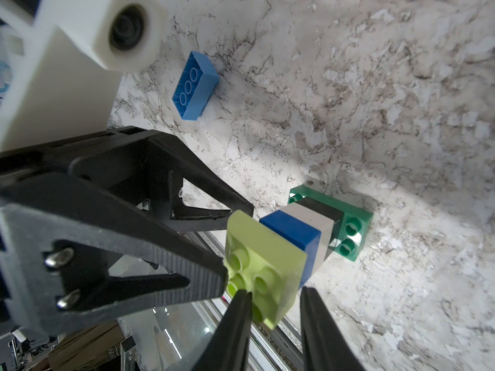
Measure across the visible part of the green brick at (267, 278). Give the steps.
True size ~ 3.9 cm
Opposite edges: (226, 251), (295, 296)
Apparent size = sqrt((295 - 226)**2 + (296 - 251)**2) = 82 px
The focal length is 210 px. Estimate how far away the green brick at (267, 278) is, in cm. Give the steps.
Distance from the camera = focal length * true size / apparent size = 210 * 3.9 / 82 = 10.0 cm
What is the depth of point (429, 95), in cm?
12.5
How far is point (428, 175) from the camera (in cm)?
13.2
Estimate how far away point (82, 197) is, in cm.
7.4
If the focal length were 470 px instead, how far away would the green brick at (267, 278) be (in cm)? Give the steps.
Distance from the camera = focal length * true size / apparent size = 470 * 3.9 / 82 = 22.4 cm
